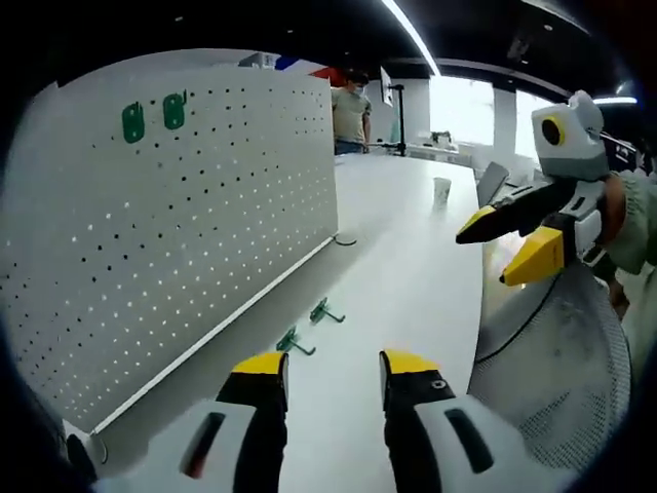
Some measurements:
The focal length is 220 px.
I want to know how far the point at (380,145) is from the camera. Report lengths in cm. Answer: 192.1 centimeters
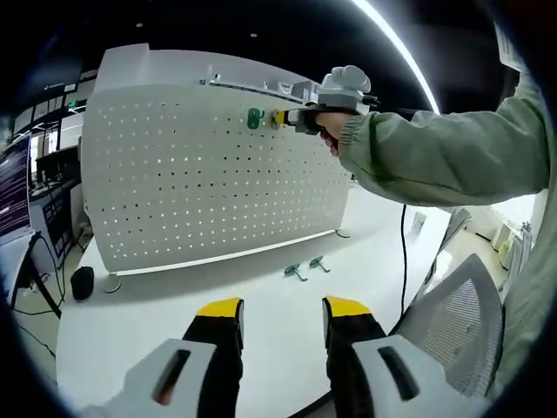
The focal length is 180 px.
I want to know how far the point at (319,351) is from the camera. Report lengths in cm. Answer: 21.3 centimeters
